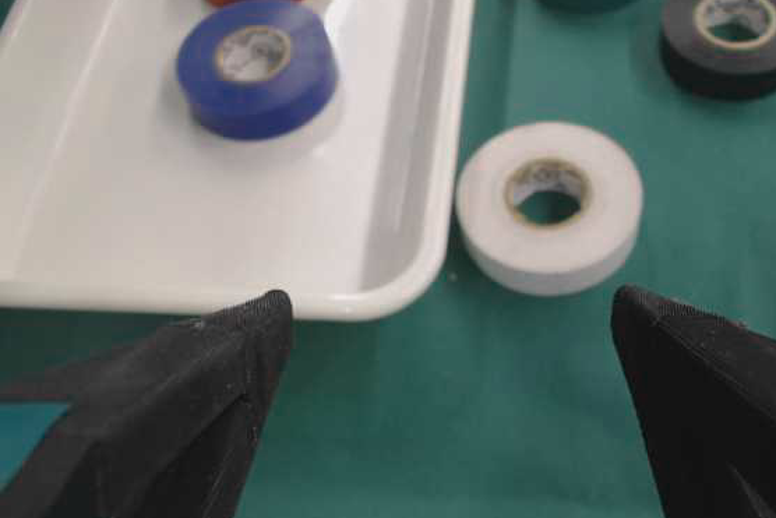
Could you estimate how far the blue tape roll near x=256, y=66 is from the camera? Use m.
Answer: 0.434 m
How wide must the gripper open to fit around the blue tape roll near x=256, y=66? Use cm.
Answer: 7.1 cm
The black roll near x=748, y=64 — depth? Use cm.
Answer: 39.1 cm
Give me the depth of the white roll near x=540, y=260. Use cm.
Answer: 34.9 cm
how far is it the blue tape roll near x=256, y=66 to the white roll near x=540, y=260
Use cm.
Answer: 18.2 cm
